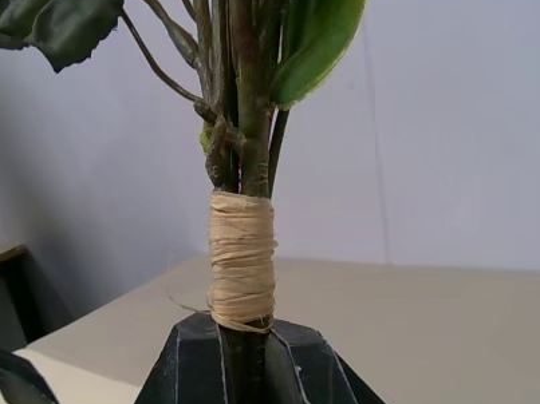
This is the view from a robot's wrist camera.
[INFO] measured depth of the raffia binding: 90 mm
[INFO] the raffia binding width (real): 11 mm
[INFO] the raffia binding longest dimension: 23 mm
